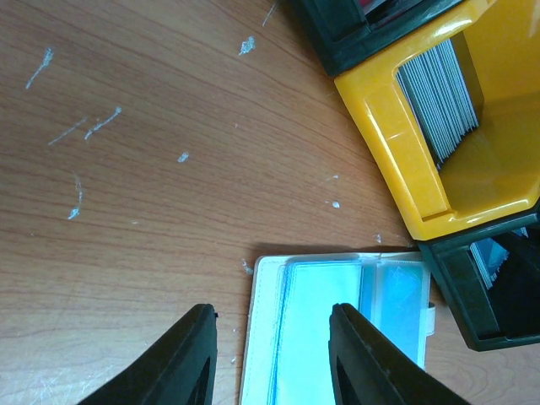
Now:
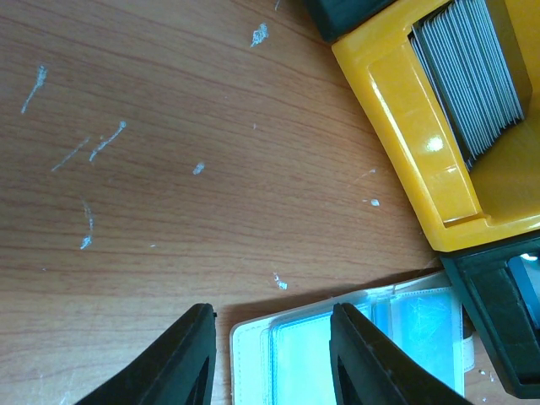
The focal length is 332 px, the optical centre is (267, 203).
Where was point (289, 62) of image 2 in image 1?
[271, 72]
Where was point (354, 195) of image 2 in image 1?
[318, 196]
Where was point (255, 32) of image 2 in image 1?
[243, 43]
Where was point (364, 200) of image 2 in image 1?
[327, 201]
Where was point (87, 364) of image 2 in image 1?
[63, 327]
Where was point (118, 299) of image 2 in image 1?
[99, 269]
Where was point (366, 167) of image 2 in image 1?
[330, 172]
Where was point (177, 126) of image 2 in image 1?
[167, 118]
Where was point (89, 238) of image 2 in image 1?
[77, 209]
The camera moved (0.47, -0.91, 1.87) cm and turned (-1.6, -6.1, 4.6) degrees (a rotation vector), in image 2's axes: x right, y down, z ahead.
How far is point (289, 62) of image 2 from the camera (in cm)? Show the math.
Match in image 1: (271, 72)
Lens distortion: small
Without the rotation = (271, 72) rotated by (1.6, 6.1, -4.6) degrees = (296, 59)
Shift in x = 296 - 289 = 7 px, too small to triangulate
Estimated depth ~ 16.5 cm
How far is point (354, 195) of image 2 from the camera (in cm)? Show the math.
Match in image 1: (318, 196)
Lens distortion: small
Without the rotation = (318, 196) rotated by (1.6, 6.1, -4.6) degrees = (354, 181)
Shift in y = 181 - 195 = -14 px
Pixels from centre = 181 - 203 = -22 px
Depth = (focal length * move down - pixels from centre * move ahead) / shift = (332 * (-0.91) - (-22) * 1.87) / (-14) = (-302.12 - (-41.14)) / (-14) = -260.98 / (-14) = 18.6 cm
